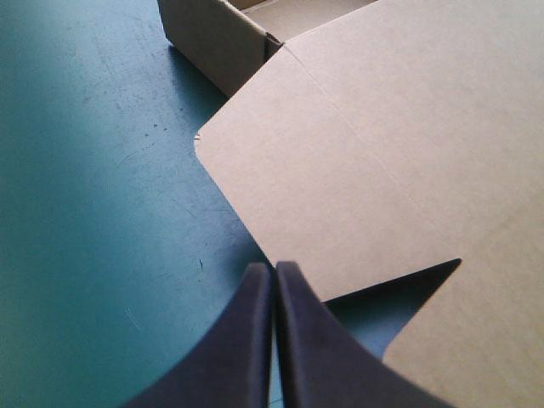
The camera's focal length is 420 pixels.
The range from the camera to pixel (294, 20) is 48.3 centimetres.
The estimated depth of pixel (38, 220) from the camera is 31.6 centimetres.
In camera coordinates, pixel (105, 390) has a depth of 24.5 centimetres.
